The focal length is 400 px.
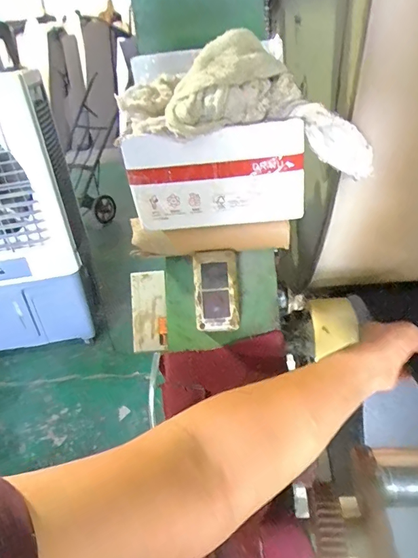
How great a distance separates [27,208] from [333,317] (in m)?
1.782

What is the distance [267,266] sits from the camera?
43.2cm

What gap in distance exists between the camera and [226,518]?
0.269 meters

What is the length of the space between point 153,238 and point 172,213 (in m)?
0.042

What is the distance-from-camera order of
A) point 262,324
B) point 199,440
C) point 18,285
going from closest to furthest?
point 199,440, point 262,324, point 18,285

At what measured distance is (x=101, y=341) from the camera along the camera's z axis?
2382 millimetres

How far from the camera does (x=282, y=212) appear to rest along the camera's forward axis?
1.151 feet

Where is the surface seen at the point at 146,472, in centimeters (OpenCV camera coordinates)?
(-3.8, 11.9, 24.5)

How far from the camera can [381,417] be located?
0.622m

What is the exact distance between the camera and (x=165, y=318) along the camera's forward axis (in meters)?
0.433

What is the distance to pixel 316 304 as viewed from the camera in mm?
621

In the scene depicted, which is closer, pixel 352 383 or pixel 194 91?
pixel 194 91

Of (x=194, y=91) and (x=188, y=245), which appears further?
(x=188, y=245)

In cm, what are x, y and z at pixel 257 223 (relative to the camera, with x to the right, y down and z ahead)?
(4.4, -5.0, 36.1)

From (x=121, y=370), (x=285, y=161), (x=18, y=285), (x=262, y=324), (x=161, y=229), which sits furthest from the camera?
(x=121, y=370)

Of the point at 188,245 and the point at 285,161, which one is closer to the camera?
the point at 285,161

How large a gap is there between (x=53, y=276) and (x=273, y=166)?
2.038m

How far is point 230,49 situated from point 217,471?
314mm

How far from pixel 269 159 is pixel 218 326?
159mm

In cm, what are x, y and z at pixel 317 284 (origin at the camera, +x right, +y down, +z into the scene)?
(18.3, 1.0, 67.3)

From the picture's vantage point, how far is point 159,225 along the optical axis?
0.362 m

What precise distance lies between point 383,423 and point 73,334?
7.101 feet

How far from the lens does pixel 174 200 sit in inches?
13.73
